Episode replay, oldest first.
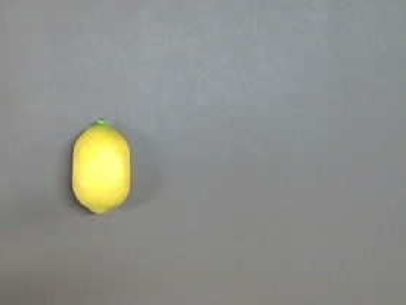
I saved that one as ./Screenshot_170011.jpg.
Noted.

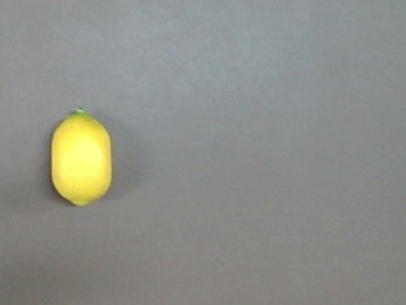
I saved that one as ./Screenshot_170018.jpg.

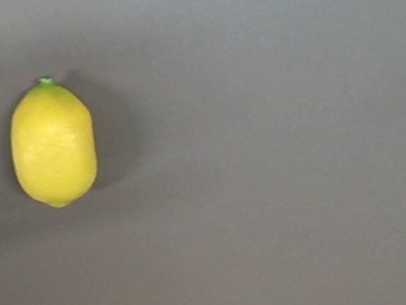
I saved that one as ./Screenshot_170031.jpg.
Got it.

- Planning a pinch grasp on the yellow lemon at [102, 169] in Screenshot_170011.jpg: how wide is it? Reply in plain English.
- Best guess: 0.059m.
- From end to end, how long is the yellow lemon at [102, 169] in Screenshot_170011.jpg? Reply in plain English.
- Roughly 0.093m.
